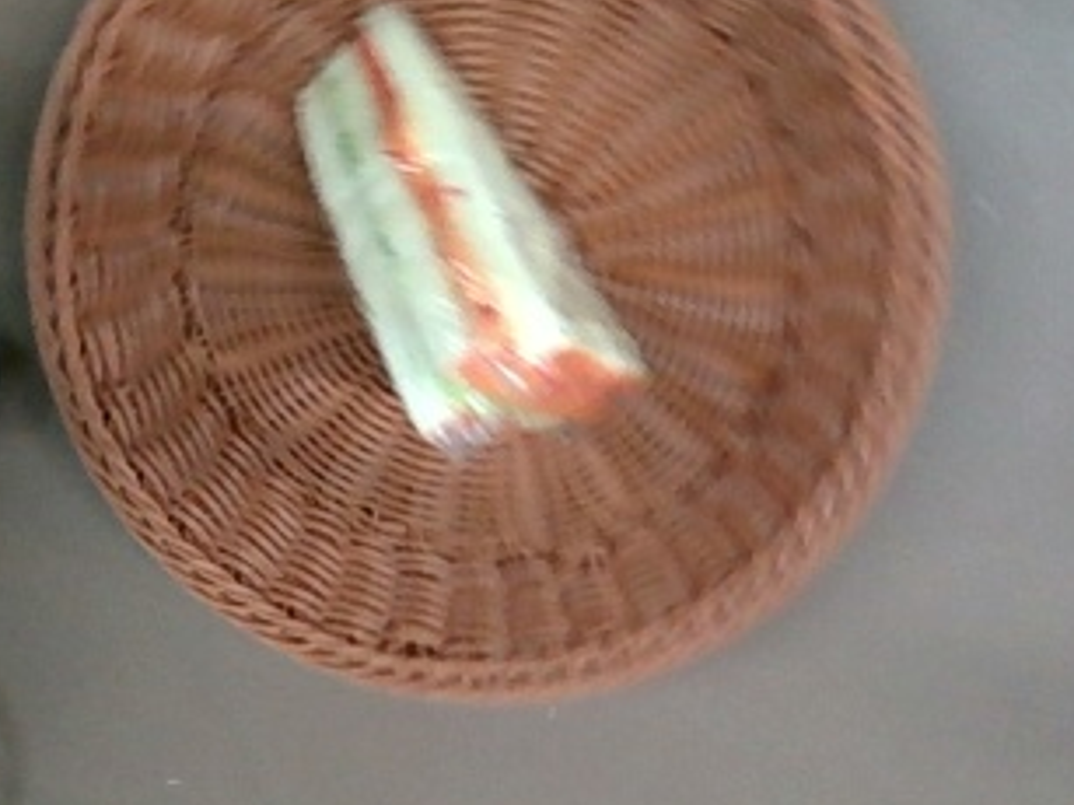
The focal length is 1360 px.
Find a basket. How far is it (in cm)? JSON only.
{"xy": [669, 43], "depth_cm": 44.5}
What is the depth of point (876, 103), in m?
0.405
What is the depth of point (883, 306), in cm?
43.1
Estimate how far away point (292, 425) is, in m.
0.492
